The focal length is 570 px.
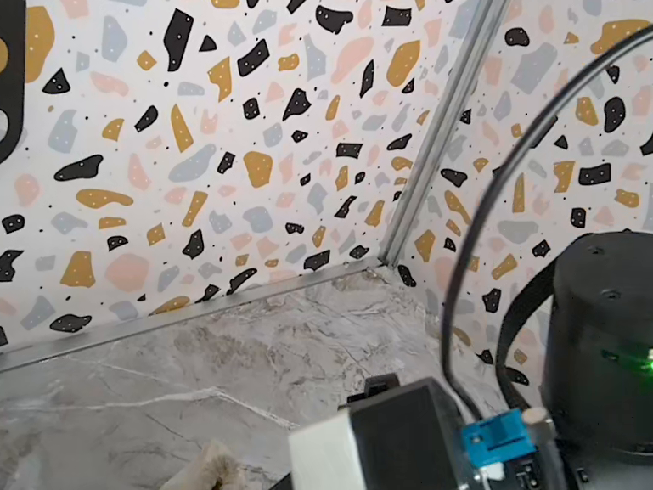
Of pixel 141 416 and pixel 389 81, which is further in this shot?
pixel 389 81

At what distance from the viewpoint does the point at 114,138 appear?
58.8 cm

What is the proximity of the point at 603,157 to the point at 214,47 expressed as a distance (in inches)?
20.58

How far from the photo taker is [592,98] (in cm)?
76.7

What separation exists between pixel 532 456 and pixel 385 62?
64.1 centimetres

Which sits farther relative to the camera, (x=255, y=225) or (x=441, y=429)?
(x=255, y=225)

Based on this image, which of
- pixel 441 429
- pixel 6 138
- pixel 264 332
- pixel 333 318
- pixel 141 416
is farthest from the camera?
pixel 333 318

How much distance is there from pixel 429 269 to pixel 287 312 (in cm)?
30.4

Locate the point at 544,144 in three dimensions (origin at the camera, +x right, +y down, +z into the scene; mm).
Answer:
(311, -133, 824)

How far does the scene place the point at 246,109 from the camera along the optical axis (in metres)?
0.677

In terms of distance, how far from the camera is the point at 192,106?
62.7 cm

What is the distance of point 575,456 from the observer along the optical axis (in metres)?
0.218

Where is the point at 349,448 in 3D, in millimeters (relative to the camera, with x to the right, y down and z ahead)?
(7, 58, 172)

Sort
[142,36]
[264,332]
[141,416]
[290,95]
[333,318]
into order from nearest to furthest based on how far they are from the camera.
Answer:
1. [142,36]
2. [141,416]
3. [290,95]
4. [264,332]
5. [333,318]

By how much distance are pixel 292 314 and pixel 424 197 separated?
320 mm

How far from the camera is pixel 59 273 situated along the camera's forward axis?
25.05 inches

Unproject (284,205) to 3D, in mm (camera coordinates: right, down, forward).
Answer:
(-62, -52, 811)

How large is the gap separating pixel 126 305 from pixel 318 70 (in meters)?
0.371

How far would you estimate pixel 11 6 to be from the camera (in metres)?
0.339

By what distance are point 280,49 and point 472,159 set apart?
1.275 feet

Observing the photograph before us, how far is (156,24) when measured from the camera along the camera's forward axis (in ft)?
1.810

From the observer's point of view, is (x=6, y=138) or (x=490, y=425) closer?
(x=490, y=425)

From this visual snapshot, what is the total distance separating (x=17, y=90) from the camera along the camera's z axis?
1.192 feet
